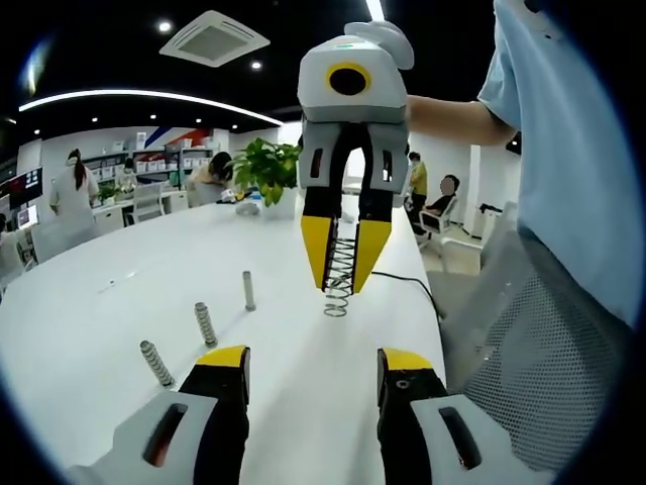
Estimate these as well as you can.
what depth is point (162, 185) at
2.328 m, roughly.
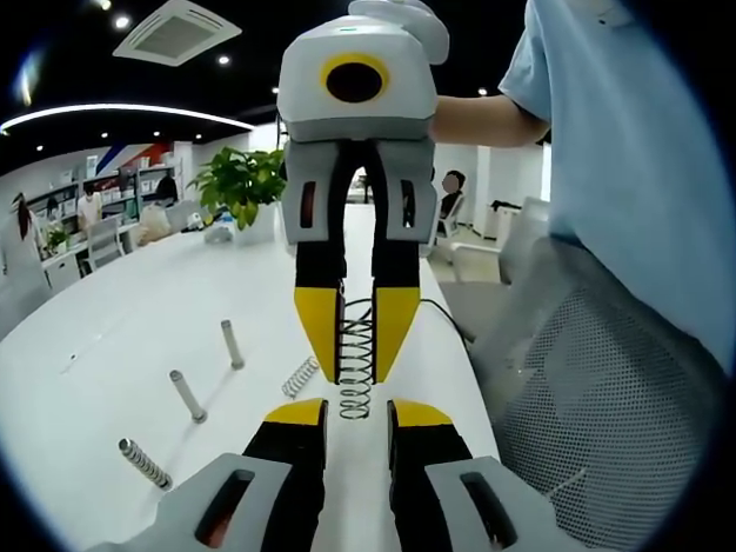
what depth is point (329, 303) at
0.110 m, roughly.
